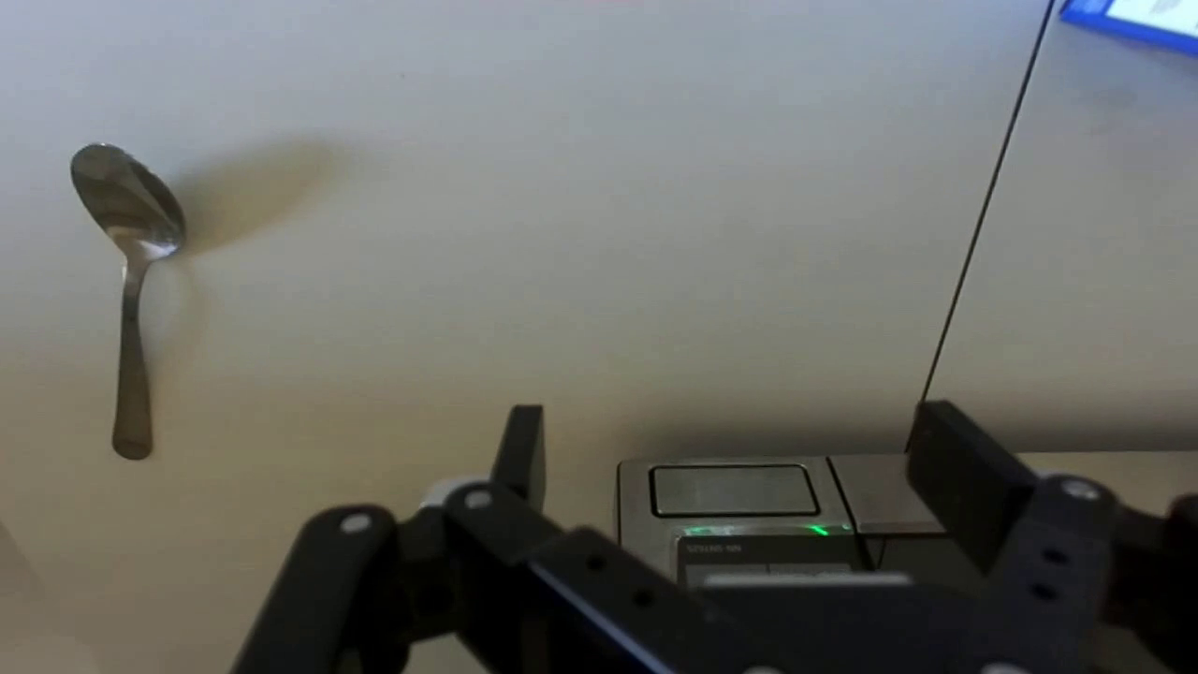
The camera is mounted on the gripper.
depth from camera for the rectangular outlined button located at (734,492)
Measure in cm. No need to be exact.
Roughly 28 centimeters

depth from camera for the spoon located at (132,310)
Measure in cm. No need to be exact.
Roughly 29 centimeters

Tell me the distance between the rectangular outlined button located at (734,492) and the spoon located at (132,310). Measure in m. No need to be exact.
Roughly 0.26 meters

